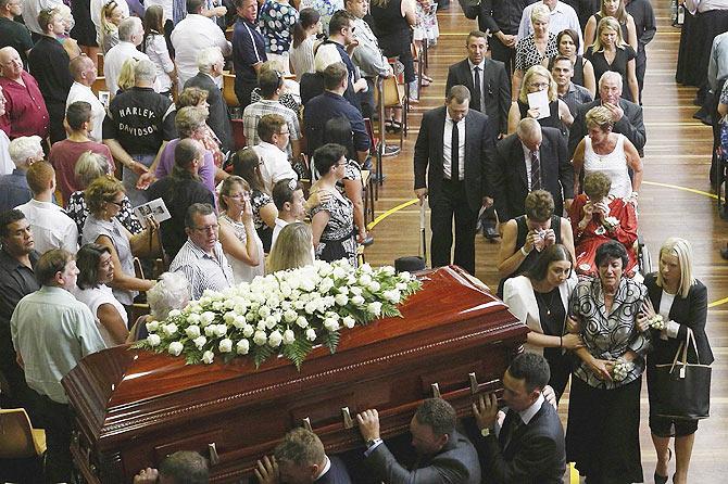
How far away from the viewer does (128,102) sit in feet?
51.2

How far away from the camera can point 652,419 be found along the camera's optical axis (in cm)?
1166

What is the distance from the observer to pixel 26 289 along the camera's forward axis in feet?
39.4

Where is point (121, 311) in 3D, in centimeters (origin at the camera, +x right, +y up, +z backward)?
(-115, -33, -1139)

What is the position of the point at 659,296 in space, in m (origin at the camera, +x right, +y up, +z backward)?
(1.41, -0.26, -11.52)

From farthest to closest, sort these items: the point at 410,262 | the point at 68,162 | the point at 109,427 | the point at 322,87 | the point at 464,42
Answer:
the point at 464,42
the point at 322,87
the point at 68,162
the point at 410,262
the point at 109,427

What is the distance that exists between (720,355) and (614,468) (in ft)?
10.6

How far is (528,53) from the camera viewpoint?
19.4 m

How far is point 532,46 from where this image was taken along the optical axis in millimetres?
19406

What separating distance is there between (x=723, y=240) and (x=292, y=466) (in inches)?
391

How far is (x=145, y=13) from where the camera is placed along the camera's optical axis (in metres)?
20.2

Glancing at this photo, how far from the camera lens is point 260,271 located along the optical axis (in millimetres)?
13281

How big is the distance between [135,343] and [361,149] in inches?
297

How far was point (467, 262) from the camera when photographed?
16.5 meters

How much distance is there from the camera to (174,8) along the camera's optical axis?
73.8ft

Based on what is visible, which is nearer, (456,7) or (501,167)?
(501,167)

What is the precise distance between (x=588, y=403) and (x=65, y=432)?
2.51 metres

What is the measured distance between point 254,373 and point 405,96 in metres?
14.4

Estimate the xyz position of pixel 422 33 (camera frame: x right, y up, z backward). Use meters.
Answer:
(0.62, 2.23, -25.62)

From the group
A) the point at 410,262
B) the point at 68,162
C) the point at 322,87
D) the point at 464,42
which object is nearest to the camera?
the point at 410,262

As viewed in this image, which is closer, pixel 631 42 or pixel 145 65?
pixel 145 65

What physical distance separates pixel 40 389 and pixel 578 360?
8.41 ft

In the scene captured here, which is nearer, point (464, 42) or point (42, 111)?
point (42, 111)
